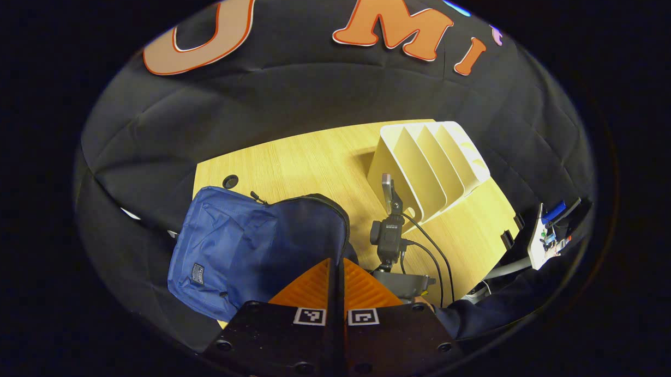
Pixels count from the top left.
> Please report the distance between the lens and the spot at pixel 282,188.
48.8 centimetres.
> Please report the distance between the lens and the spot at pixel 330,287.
9.4 centimetres.
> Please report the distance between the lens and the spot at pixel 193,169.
51.1 centimetres.
